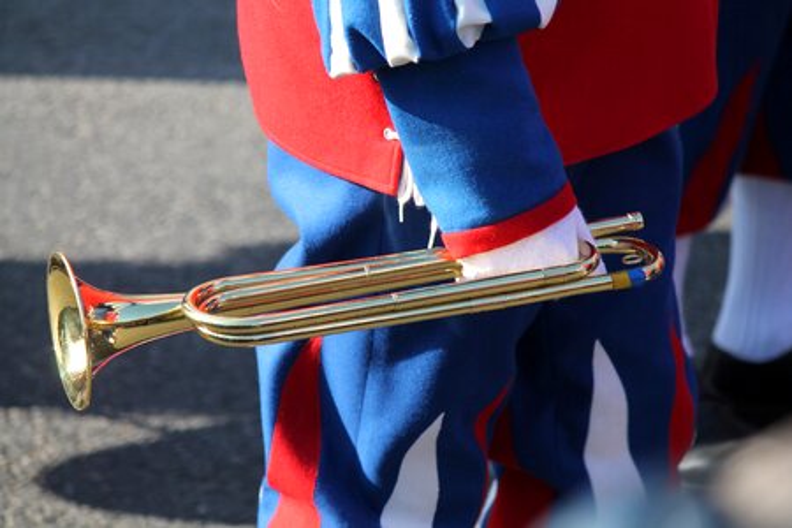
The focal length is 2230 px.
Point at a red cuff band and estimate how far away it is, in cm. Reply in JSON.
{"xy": [511, 226], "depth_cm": 181.1}
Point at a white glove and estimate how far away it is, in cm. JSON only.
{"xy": [535, 250], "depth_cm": 182.9}
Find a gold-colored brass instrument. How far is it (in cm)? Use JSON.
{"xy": [312, 303], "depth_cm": 194.4}
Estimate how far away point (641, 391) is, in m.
2.118
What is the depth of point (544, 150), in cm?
180.3
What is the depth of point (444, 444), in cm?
202.9
